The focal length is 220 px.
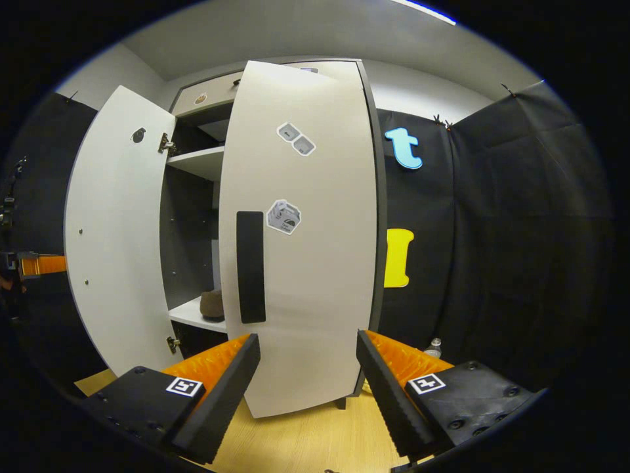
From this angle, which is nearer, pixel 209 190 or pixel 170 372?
pixel 170 372

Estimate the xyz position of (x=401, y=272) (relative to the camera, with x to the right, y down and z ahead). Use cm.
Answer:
(39.4, 18.1, 88.6)

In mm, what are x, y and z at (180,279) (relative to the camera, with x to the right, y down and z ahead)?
(-383, 138, 501)

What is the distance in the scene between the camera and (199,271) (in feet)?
1.982

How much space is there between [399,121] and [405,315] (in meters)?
1.109

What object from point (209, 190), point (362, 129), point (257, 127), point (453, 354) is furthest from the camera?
point (453, 354)

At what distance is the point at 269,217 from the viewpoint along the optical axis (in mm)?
300

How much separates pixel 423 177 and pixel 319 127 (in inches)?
29.81

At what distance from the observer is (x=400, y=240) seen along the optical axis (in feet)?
2.908

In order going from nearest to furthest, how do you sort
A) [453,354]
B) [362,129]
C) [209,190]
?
[362,129], [209,190], [453,354]

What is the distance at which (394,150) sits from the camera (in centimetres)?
88.1

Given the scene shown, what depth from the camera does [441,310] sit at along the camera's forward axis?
0.846 metres

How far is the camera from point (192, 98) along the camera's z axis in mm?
399

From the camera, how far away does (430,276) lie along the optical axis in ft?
2.832

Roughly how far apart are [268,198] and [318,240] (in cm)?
10.4

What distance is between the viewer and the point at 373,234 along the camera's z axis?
33.6 cm

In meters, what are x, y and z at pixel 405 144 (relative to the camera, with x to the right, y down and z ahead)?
(0.452, -0.515, 0.872)

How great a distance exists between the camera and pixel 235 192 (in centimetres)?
28.7

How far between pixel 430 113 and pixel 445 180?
51.0 cm

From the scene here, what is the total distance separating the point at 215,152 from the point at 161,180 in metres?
0.167

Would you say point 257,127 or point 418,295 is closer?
point 257,127

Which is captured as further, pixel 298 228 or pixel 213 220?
pixel 213 220

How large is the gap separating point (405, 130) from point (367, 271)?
94.5cm
